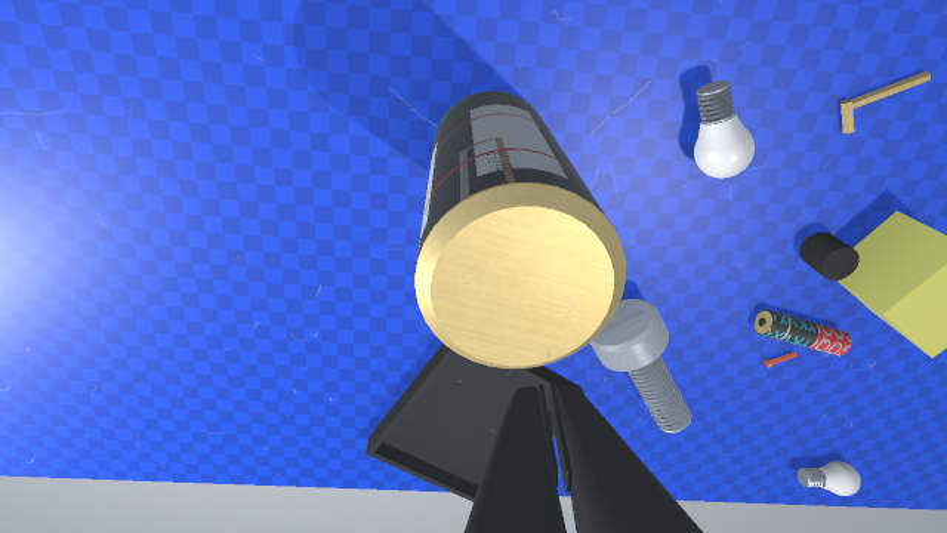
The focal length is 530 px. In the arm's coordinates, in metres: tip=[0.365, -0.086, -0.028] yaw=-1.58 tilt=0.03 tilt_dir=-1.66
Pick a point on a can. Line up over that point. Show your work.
Can: at (512, 240)
Where the gripper would land: (519, 271)
Gap right in the image ≈ -0.001 m
Gap up in the image ≈ 0.008 m
Image right, in the arm's axes = (cos(yaw), sin(yaw)) = (cos(-1.58), sin(-1.58)) = (-0.009, -1.000)
Image up, in the arm's axes = (-sin(yaw), cos(yaw)) = (1.000, -0.009)
Move = gap right · image right + gap up · image up = -0.001 · (-0.009, -1.000) + 0.008 · (1.000, -0.009) = (0.008, 0.001) m
Goal = tip + move = (0.365, -0.086) + (0.008, 0.001) = (0.373, -0.085) m
Distance to move = √(0.008² + 0.001²) = 0.008 m
Lined up already (within 0.02 m)? 0.008 < 0.02, so yes
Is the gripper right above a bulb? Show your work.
Bulb: at (721, 133)
Where the gripper would land: (519, 271)
Gap right in the image ≈ 0.099 m
Gap up in the image ≈ 0.001 m
Image right, in the arm's axes = (cos(yaw), sin(yaw)) = (cos(-1.58), sin(-1.58)) = (-0.009, -1.000)
Image up, in the arm's axes = (-sin(yaw), cos(yaw)) = (1.000, -0.009)
Move = gap right · image right + gap up · image up = 0.099 · (-0.009, -1.000) + 0.001 · (1.000, -0.009) = (0.000, -0.099) m
Goal = tip + move = (0.365, -0.086) + (0.000, -0.099) = (0.365, -0.185) m
Distance to move = √(0.000² + (-0.099)²) = 0.099 m
Lined up (within 0.02 m)? 0.099 ≥ 0.02, so no
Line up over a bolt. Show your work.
Bolt: at (637, 348)
Where the gripper would land: (519, 271)
Gap right in the image ≈ 0.068 m
Gap up in the image ≈ -0.096 m
Image right, in the arm's axes = (cos(yaw), sin(yaw)) = (cos(-1.58), sin(-1.58)) = (-0.009, -1.000)
Image up, in the arm's axes = (-sin(yaw), cos(yaw)) = (1.000, -0.009)
Move = gap right · image right + gap up · image up = 0.068 · (-0.009, -1.000) + (-0.096) · (1.000, -0.009) = (-0.097, -0.067) m
Goal = tip + move = (0.365, -0.086) + (-0.097, -0.067) = (0.268, -0.153) m
Distance to move = √((-0.097)² + (-0.067)²) = 0.118 m
Lined up already (within 0.02 m)? 0.118 ≥ 0.02, so no
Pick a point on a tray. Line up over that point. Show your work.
Tray: at (453, 419)
Where the gripper would land: (519, 271)
Gap right in the image ≈ -0.025 m
Gap up in the image ≈ -0.169 m
Image right, in the arm's axes = (cos(yaw), sin(yaw)) = (cos(-1.58), sin(-1.58)) = (-0.009, -1.000)
Image up, in the arm's axes = (-sin(yaw), cos(yaw)) = (1.000, -0.009)
Move = gap right · image right + gap up · image up = -0.025 · (-0.009, -1.000) + (-0.169) · (1.000, -0.009) = (-0.169, 0.027) m
Goal = tip + move = (0.365, -0.086) + (-0.169, 0.027) = (0.196, -0.059) m
Distance to move = √((-0.169)² + 0.027²) = 0.171 m
Lined up already (within 0.02 m)? 0.171 ≥ 0.02, so no
